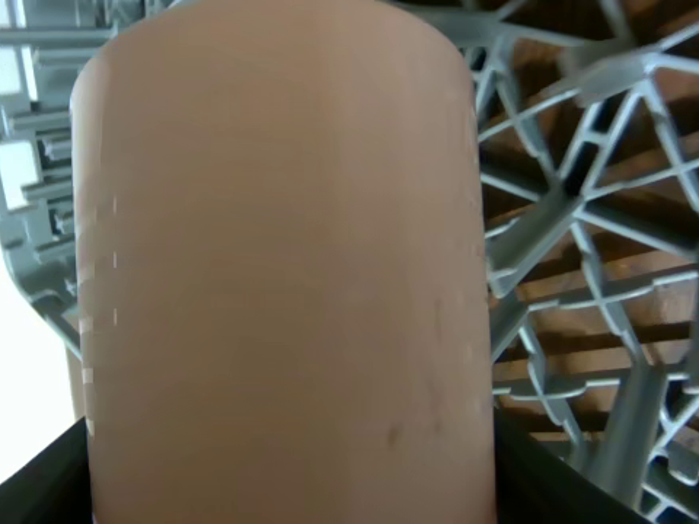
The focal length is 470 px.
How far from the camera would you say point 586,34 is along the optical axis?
16.4 cm

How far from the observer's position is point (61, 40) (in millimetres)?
293

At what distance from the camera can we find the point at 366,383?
6.1 cm

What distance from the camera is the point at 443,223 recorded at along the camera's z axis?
0.07 metres

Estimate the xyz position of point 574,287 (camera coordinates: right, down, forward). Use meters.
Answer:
(0.089, 0.010, 0.198)

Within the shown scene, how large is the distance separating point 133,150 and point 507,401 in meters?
0.22

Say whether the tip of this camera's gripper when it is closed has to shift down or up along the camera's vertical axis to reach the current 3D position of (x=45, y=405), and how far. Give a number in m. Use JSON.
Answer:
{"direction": "down", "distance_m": 0.194}

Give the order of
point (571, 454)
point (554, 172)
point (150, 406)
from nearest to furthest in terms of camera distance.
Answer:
1. point (150, 406)
2. point (554, 172)
3. point (571, 454)

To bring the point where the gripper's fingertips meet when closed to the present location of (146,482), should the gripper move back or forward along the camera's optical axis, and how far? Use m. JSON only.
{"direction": "back", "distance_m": 0.035}

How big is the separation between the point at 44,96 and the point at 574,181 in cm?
36.9

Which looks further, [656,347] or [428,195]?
[656,347]

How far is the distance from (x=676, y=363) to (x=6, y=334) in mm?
697

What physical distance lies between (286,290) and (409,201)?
0.02m

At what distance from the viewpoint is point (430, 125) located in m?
0.07

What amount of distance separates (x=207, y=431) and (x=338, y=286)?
24 millimetres

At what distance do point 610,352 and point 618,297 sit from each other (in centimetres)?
3.4

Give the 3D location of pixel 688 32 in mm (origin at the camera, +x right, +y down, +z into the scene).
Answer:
(97, -66, 146)

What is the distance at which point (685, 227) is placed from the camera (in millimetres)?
168

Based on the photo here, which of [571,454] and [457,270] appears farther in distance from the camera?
[571,454]

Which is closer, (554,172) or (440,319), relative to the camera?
(440,319)

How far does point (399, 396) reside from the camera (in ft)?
0.21

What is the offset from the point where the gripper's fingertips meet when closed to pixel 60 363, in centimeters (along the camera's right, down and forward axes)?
(-43.3, 12.1, 58.6)

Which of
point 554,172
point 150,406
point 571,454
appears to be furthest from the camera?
point 571,454

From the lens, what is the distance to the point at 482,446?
7.3 centimetres

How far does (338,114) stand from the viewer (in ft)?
0.20

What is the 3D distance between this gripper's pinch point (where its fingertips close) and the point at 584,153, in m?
0.14

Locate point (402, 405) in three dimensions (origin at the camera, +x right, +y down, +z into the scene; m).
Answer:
(0.007, 0.019, 0.063)
